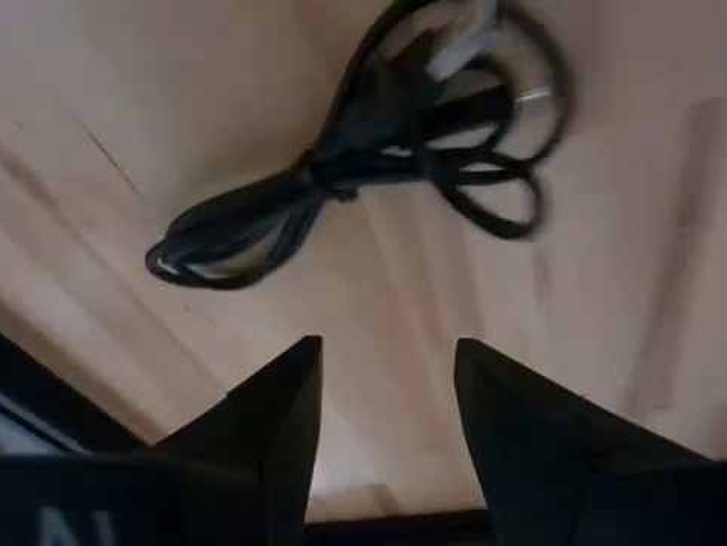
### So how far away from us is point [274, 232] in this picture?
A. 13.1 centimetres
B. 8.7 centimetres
A. 13.1 centimetres

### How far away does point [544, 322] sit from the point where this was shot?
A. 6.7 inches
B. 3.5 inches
A. 6.7 inches

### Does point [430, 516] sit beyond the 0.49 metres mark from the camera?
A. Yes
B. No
B. No

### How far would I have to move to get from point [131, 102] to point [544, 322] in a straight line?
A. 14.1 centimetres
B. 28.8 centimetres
A. 14.1 centimetres

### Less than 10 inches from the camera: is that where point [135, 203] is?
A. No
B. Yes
B. Yes

